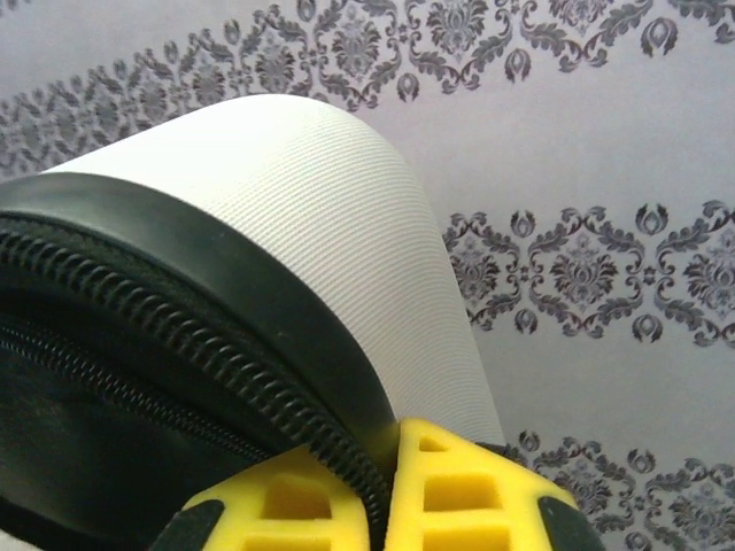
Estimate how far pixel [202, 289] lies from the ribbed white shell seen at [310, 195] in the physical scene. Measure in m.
0.038 m.

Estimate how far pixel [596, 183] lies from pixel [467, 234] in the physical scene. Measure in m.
0.070 m.

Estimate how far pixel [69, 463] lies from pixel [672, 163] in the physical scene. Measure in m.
0.255 m.

